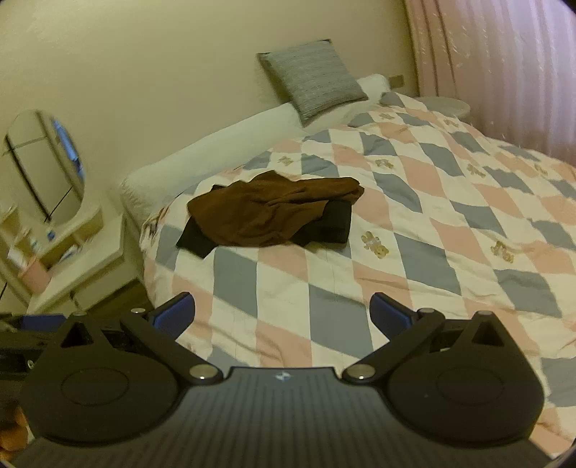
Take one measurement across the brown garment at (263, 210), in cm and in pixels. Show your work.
True size ≈ 43.7 cm
Opposite edges: (201, 231), (357, 180)
Size in the image = √((357 - 201)² + (231 - 180)²) = 164 px
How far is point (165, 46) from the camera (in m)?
0.877
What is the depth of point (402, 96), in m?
1.123
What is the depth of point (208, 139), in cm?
106.0
